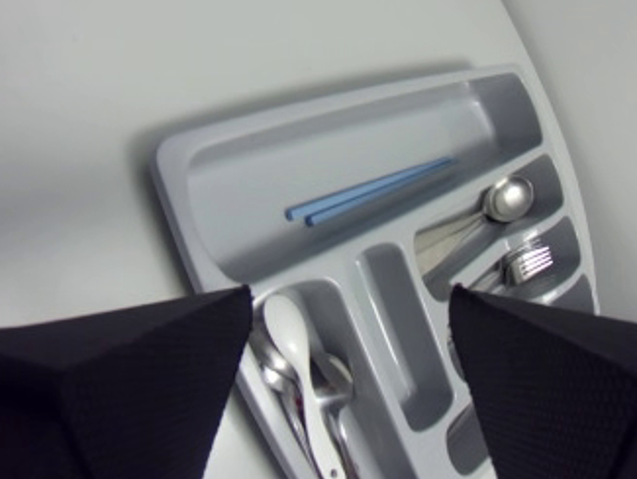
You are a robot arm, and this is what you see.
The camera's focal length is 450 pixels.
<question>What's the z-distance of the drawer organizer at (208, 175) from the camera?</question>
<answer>24.7 cm</answer>
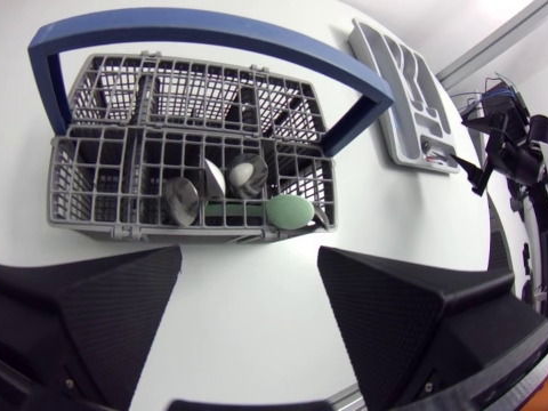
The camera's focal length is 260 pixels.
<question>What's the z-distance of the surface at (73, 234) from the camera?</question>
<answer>21.5 cm</answer>
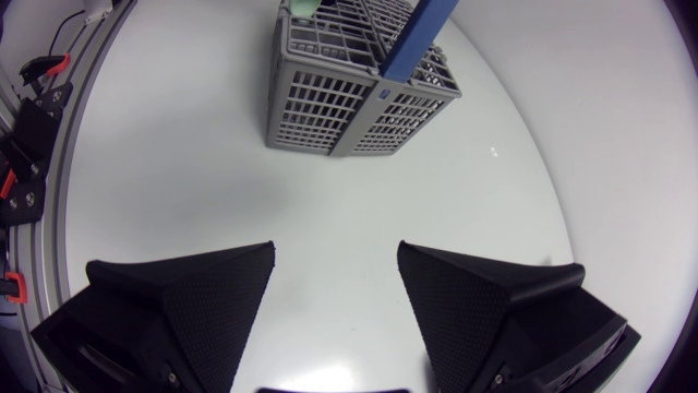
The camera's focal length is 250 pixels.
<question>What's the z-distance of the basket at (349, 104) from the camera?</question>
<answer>18.1 cm</answer>
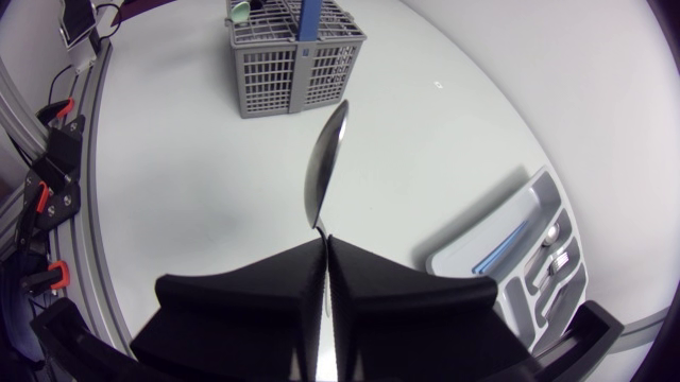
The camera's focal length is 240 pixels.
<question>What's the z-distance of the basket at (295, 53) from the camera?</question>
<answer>22.2 cm</answer>
